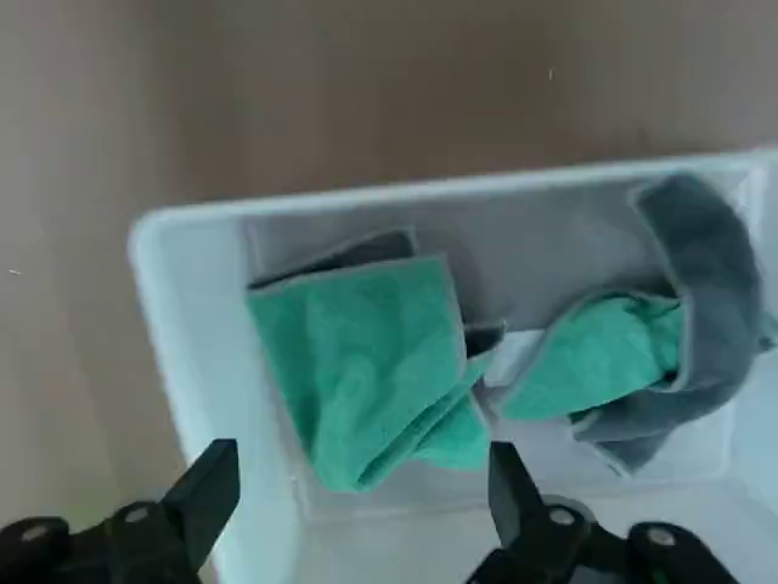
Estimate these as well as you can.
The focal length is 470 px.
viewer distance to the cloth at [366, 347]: 249 mm
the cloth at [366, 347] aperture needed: 117 mm
